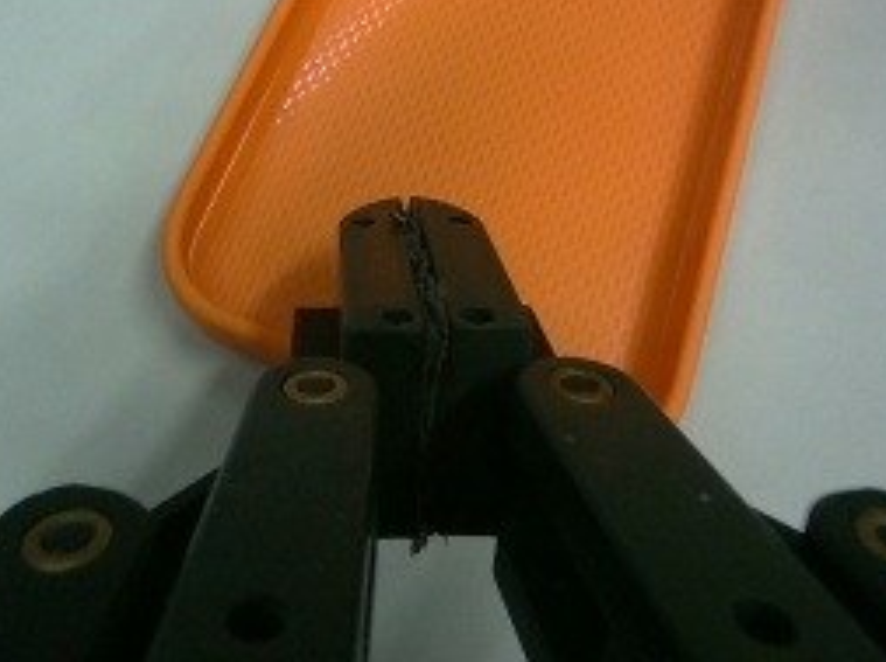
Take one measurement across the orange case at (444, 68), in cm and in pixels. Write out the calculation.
Actual span ≈ 7.9 cm
Endpoints: (267, 27), (748, 139)
Span in the image = √((748 - 267)² + (139 - 27)²) = 494 px
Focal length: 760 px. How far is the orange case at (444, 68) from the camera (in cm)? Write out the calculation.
Distance = focal length · actual span / span in the image = 760 · 7.9 / 494 = 12.2 cm
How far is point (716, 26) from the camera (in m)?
0.13
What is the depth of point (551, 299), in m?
0.11
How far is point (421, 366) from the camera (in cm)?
6.9
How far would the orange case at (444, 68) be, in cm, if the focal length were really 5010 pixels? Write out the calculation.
Distance = focal length · actual span / span in the image = 5010 · 7.9 / 494 = 80.1 cm
